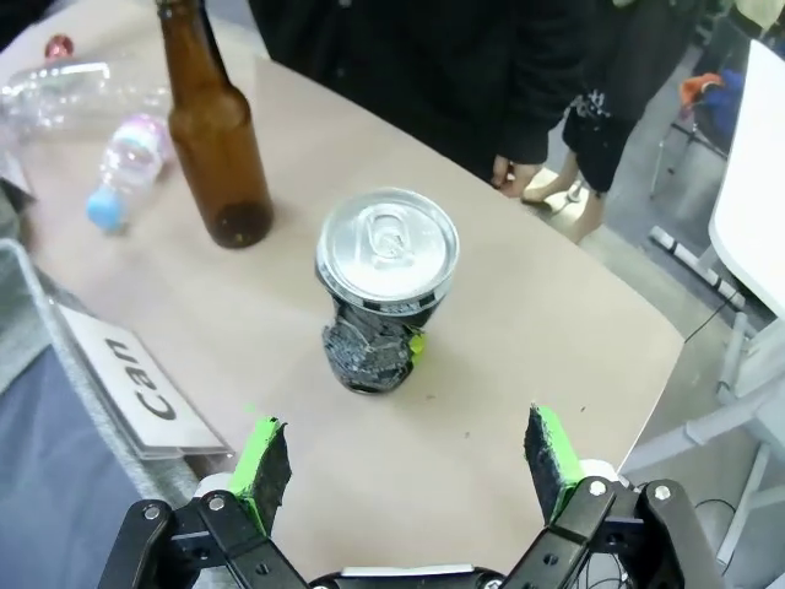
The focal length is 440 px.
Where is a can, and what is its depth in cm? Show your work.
Pixel: (388, 242)
Endpoints: (317, 271), (435, 307)
Apparent size = sqrt((435 - 317)^2 + (307 - 271)^2) = 123 px
Actual size: about 4.9 cm
Distance from the camera = focal length * actual size / apparent size = 440 * 4.9 / 123 = 17.5 cm
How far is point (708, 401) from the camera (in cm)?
121.9
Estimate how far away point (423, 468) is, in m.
0.25
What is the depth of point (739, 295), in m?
1.35
